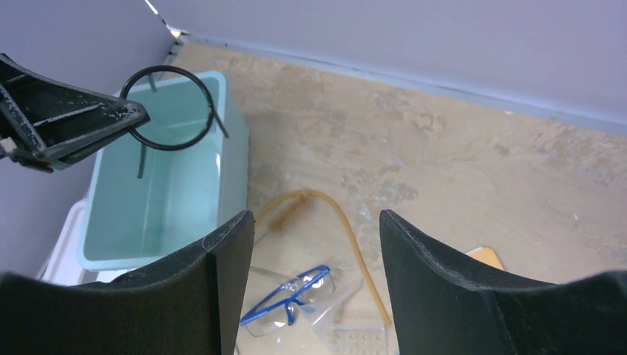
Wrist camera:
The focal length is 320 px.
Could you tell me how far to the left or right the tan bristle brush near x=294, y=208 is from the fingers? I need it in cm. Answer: 4.0 centimeters to the left
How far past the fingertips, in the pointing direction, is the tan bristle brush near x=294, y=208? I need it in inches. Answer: about 8.8 inches
